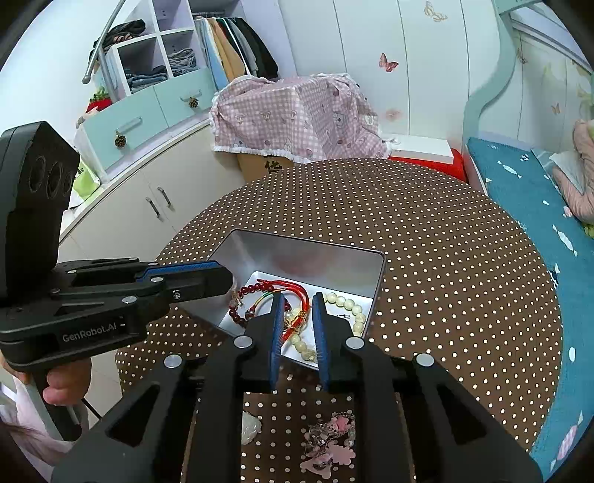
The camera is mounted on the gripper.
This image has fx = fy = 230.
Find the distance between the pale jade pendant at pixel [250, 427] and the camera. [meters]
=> I'd estimate 0.128 meters.
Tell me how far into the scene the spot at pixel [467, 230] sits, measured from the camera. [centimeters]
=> About 23.1 centimeters from the camera.
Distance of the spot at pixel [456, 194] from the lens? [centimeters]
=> About 28.4 centimeters from the camera.
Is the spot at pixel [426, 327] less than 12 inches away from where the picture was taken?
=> Yep.
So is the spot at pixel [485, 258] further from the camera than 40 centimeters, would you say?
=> Nope.
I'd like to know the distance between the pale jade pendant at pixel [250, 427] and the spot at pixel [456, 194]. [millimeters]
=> I'd say 384 millimeters.
